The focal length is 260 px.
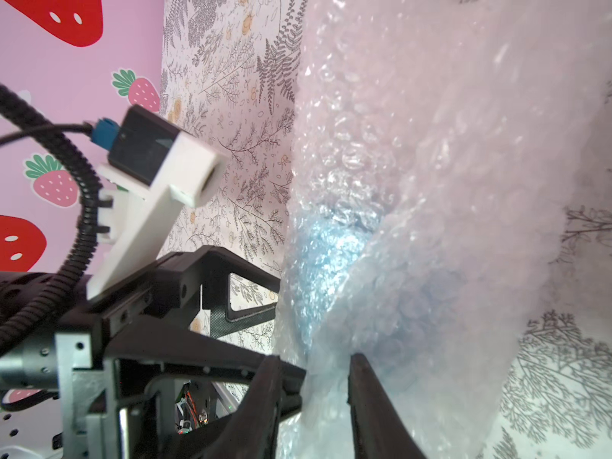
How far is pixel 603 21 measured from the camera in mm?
99

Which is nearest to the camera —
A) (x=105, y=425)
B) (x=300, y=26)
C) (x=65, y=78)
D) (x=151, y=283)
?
(x=105, y=425)

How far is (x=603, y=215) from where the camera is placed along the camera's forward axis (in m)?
0.104

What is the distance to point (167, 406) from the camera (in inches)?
4.61

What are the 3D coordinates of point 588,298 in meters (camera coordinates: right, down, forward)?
(0.121, 0.028, 0.107)

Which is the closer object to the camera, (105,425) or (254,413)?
(254,413)

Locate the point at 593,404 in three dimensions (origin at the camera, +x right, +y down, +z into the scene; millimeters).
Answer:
(123, 69, 107)

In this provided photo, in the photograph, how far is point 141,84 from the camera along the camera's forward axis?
578mm

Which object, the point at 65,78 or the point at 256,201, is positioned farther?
the point at 65,78

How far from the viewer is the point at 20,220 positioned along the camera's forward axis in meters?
0.494

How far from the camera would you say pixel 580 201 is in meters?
0.108

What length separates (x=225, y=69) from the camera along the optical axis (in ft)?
1.120

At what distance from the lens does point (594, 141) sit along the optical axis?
105 mm

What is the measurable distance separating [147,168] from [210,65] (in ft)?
1.085

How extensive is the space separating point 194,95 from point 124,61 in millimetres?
280

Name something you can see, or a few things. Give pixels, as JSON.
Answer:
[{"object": "clear bubbled plastic wrap", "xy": [447, 158]}]

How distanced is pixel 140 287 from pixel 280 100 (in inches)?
7.97

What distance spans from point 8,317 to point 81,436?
61 mm
